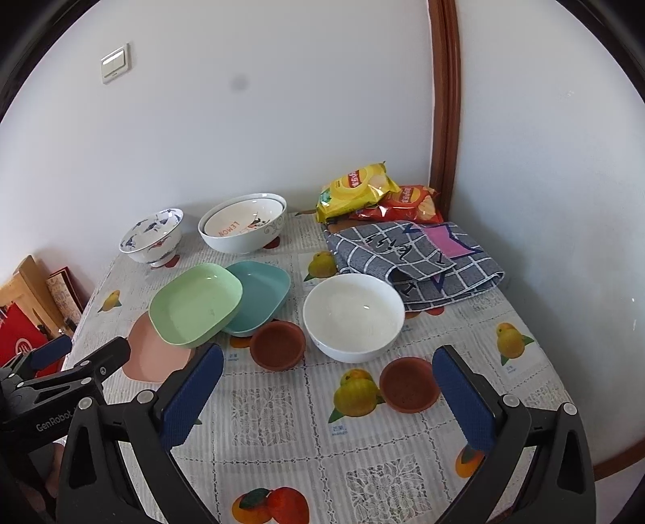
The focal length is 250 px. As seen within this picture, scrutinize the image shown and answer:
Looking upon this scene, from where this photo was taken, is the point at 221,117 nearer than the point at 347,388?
No

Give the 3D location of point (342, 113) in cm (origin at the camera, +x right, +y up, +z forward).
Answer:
(3.5, 38.7, 50.5)

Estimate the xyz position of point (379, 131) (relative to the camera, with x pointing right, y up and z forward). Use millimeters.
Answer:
(133, 365, 548)

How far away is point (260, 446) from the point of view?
22.1cm

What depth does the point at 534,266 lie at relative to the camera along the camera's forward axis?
386mm

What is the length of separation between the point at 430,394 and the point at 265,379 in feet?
0.658

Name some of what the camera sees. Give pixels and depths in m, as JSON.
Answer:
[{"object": "white bowl", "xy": [353, 317], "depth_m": 0.339}]

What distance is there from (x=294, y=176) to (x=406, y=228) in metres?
0.315

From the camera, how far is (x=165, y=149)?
45.4cm

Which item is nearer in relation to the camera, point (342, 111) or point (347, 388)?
point (347, 388)

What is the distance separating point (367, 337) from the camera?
328 millimetres

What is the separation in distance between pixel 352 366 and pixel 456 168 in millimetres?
586

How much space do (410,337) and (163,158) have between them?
0.657 meters

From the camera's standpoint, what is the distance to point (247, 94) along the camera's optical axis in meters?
0.432

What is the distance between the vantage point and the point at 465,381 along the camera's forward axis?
0.076 meters

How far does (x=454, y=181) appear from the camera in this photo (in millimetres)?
599

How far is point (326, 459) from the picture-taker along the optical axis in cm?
21.1
